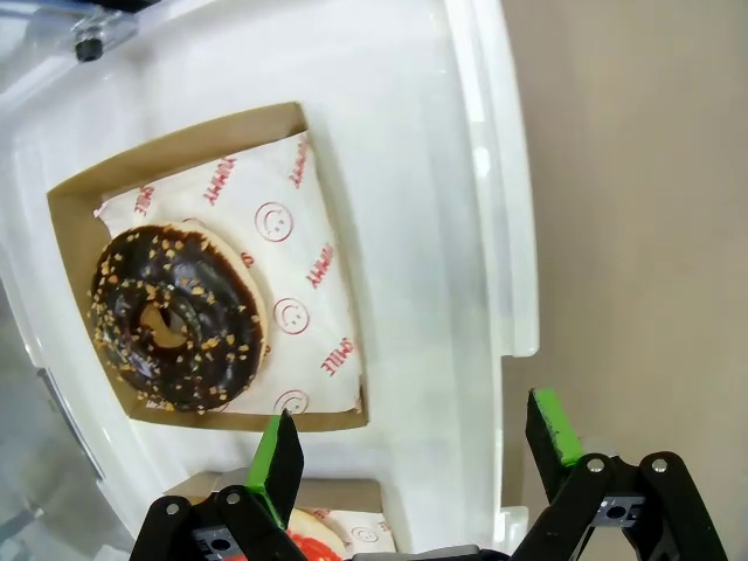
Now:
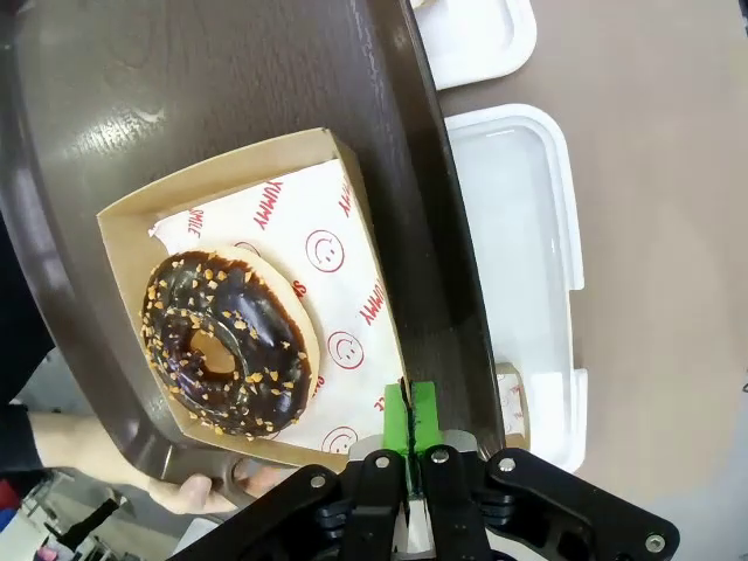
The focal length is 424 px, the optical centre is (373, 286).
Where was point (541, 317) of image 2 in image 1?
[437, 406]
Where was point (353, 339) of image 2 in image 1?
moved
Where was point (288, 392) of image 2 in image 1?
moved
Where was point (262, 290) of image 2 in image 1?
moved
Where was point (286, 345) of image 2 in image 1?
moved
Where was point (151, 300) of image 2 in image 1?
moved
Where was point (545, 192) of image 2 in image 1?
[450, 113]
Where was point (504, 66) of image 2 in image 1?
out of view
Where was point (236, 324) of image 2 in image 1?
moved
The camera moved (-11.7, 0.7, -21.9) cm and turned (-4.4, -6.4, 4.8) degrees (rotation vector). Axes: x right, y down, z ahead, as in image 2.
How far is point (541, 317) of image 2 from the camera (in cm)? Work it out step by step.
Same point in image 1: (437, 406)
Lens distortion: too large to triangulate
Depth by eye ≈ 41.6 cm
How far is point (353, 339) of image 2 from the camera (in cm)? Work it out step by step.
Same point in image 1: it moved, so can't triangulate
Depth by eye ≈ 16.7 cm
